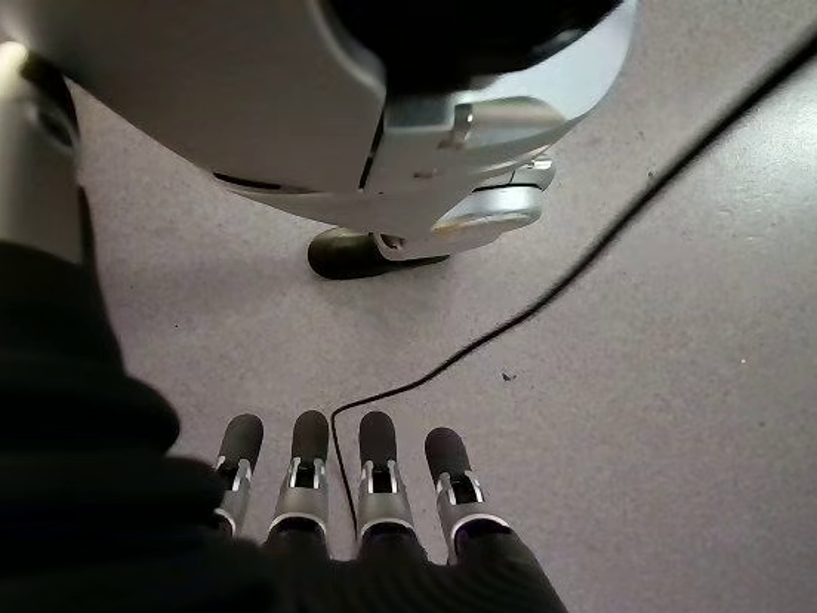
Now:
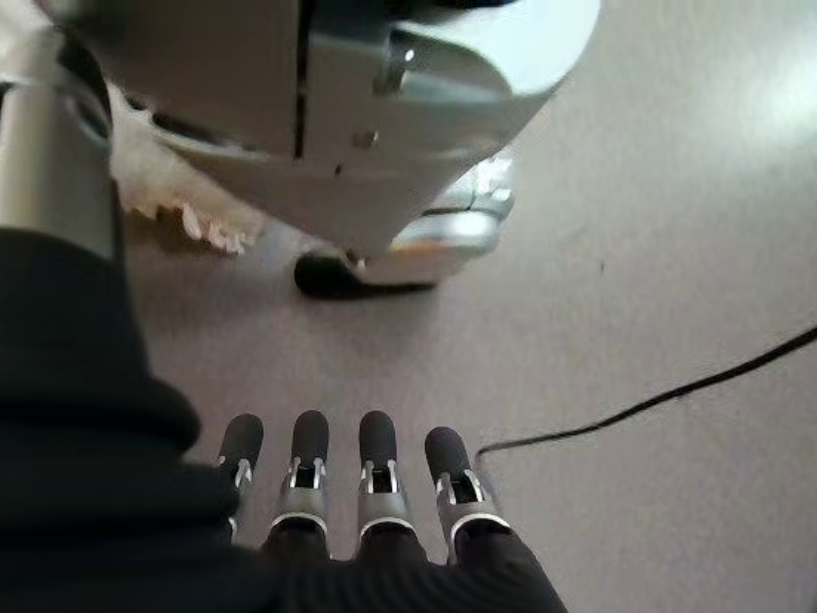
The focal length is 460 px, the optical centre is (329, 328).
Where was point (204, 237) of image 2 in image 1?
hidden
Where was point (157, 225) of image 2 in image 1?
out of view
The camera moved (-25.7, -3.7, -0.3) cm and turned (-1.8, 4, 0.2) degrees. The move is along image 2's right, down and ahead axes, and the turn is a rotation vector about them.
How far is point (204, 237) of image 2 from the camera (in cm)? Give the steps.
In image 1: hidden, so can't triangulate
Depth ≈ 49.1 cm
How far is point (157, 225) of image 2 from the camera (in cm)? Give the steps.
In image 1: out of view, so can't triangulate
Depth ≈ 49.2 cm
